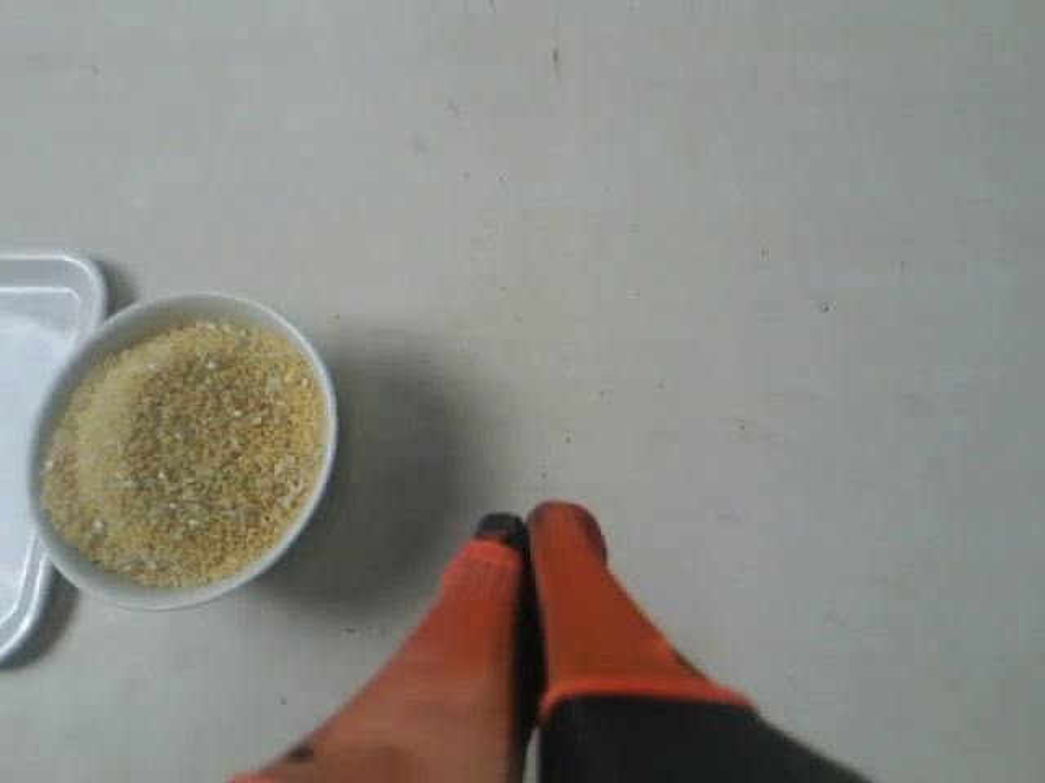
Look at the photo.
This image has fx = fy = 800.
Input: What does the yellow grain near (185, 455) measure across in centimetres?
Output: 10.6 cm
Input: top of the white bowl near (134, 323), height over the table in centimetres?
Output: 5.3 cm
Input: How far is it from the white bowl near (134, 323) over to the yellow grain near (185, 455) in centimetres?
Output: 6.1 cm
